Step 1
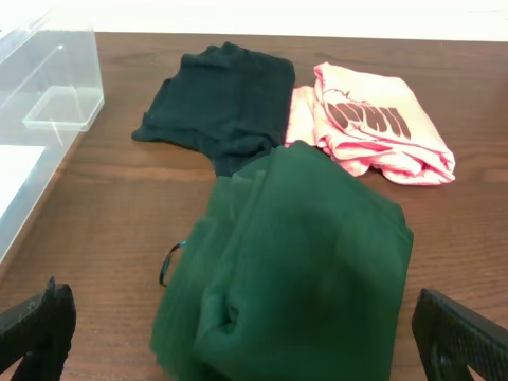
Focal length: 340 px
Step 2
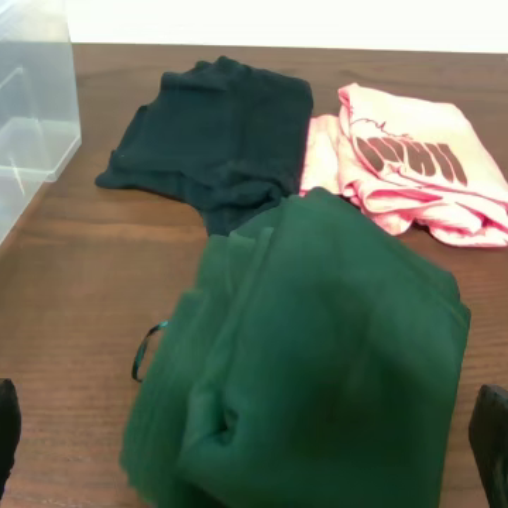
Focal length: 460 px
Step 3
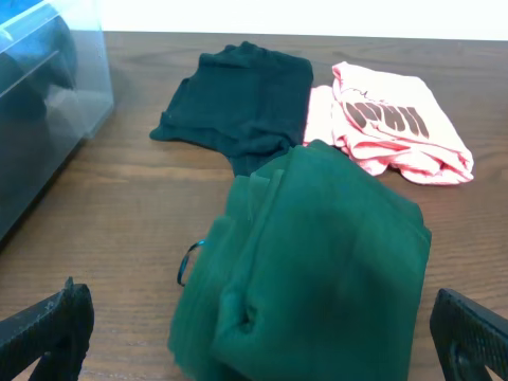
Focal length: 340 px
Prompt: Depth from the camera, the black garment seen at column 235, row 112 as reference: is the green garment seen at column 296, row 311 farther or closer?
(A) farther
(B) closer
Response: (B)

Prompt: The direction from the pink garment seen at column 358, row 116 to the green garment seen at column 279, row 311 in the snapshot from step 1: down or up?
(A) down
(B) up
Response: (A)

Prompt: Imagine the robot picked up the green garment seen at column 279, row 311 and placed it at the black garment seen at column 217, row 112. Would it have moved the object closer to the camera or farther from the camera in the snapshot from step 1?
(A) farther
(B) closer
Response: (A)

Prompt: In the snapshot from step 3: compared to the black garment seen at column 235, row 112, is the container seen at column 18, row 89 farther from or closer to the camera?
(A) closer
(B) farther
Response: (A)

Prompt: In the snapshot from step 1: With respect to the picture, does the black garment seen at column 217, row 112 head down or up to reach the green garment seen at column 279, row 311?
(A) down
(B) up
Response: (A)

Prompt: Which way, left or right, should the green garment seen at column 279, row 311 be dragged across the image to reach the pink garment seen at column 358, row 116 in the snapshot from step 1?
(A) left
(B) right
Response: (B)

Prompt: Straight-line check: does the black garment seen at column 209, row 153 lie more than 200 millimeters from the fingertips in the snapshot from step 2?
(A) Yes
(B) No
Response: (A)

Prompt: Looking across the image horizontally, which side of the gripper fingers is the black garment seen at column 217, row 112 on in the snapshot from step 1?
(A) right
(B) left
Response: (B)

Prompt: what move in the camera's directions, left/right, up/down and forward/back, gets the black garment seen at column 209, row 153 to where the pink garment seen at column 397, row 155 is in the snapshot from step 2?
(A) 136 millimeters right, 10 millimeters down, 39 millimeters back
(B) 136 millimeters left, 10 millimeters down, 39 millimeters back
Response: (A)

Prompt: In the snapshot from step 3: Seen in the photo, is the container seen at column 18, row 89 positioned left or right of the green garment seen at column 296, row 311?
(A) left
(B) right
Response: (A)

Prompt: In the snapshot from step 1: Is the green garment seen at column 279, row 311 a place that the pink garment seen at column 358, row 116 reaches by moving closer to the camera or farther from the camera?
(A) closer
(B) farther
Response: (A)

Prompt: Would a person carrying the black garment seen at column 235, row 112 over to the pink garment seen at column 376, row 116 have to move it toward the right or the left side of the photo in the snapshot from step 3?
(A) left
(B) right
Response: (B)

